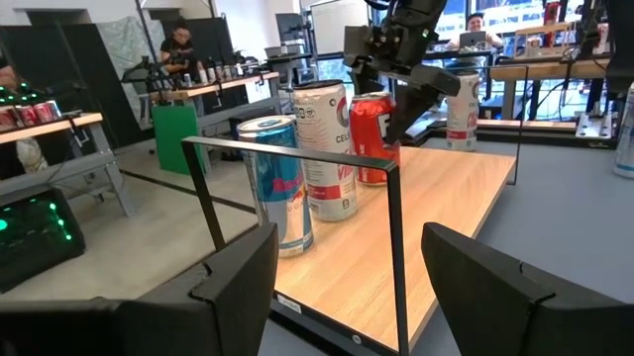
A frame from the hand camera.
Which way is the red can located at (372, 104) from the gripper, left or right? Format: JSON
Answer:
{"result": "right"}
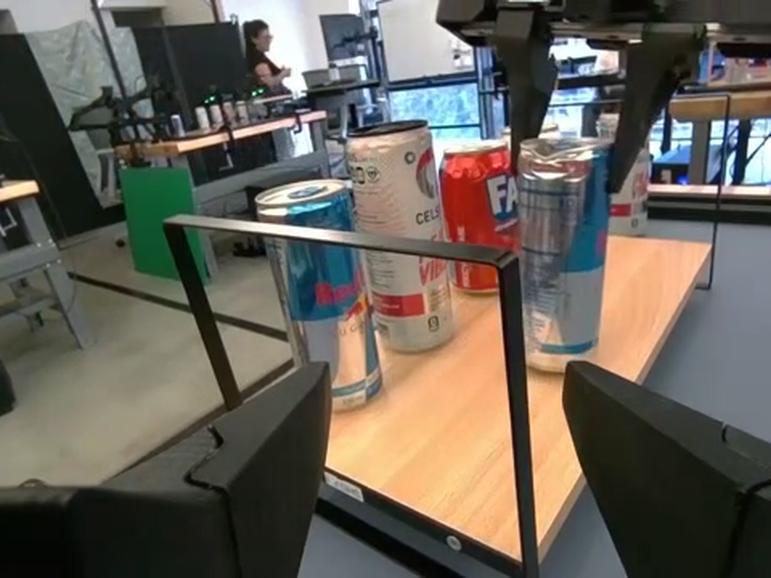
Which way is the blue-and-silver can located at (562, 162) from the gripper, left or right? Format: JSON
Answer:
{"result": "right"}
